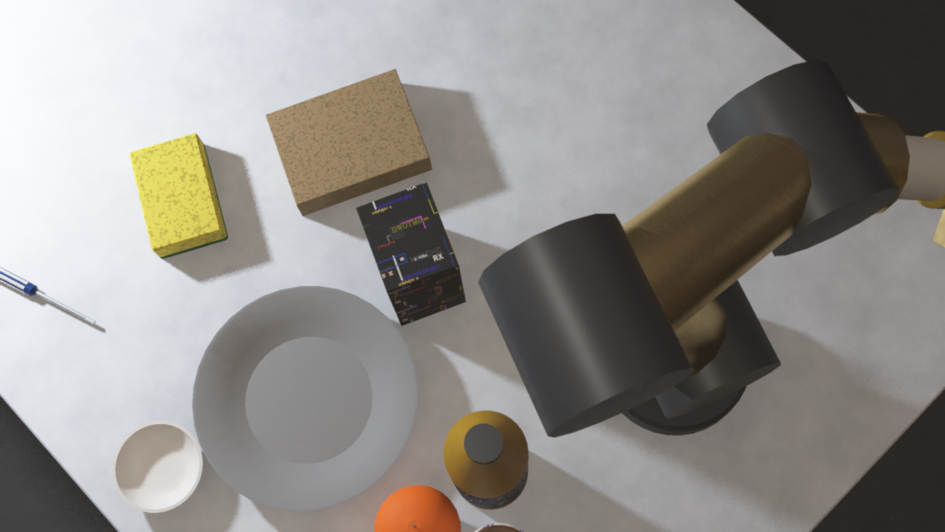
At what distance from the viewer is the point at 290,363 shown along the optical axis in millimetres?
1137

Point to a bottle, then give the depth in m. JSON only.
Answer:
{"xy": [487, 459], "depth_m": 0.916}

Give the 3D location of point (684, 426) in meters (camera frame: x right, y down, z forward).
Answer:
(0.188, 0.143, 1.075)

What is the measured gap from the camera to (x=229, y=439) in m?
1.112

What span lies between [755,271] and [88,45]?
71.0 centimetres

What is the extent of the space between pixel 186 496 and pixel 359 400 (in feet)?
0.581

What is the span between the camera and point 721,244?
811mm

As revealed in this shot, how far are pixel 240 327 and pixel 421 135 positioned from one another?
251 mm

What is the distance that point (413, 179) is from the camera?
3.895 feet

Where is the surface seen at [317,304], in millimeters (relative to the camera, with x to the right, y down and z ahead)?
(-146, 36, 1139)

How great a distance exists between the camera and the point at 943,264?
114.2 cm

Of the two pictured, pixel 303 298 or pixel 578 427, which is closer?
pixel 578 427

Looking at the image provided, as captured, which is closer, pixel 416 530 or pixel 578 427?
pixel 578 427

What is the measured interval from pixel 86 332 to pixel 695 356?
59.9cm

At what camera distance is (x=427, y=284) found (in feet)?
3.433

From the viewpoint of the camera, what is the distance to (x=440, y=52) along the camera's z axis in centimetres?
122.4

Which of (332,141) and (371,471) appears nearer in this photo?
(371,471)

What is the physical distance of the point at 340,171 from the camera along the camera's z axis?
1.156 meters
